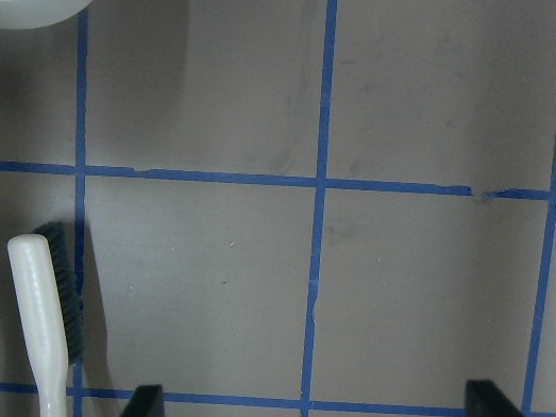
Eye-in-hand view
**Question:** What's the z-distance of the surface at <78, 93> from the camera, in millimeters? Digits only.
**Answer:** 495

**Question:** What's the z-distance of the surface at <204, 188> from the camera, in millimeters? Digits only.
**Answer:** 506

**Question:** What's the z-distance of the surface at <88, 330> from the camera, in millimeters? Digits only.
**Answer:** 522

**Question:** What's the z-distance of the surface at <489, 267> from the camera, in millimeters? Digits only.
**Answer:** 515

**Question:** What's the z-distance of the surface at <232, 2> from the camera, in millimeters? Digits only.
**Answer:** 487

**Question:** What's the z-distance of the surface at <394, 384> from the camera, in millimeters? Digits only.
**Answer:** 528

